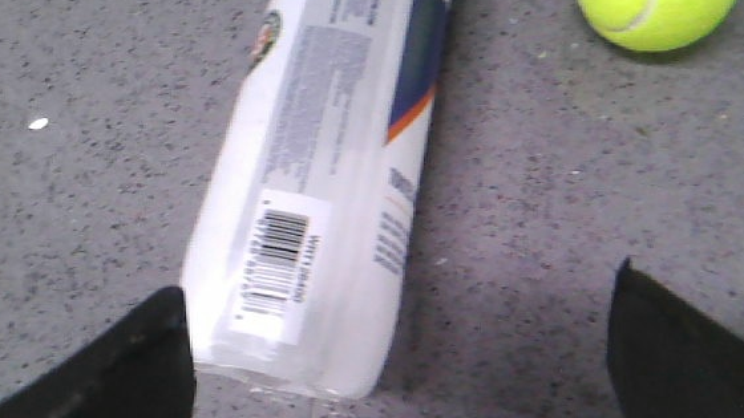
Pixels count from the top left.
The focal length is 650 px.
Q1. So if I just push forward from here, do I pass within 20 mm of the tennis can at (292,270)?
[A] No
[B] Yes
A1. A

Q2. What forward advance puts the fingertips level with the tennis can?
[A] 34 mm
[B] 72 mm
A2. B

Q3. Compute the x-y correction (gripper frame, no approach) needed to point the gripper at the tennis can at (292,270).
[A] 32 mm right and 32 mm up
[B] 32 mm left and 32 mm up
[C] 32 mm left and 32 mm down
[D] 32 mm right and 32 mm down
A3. C

